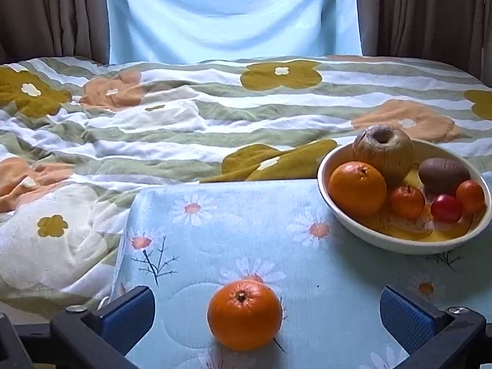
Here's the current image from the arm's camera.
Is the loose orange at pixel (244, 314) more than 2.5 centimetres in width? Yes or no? Yes.
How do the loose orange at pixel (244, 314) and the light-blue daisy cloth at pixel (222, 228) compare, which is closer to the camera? The loose orange.
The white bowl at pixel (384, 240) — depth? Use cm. 32.6 centimetres.
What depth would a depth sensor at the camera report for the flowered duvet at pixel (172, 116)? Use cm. 101.8 centimetres.
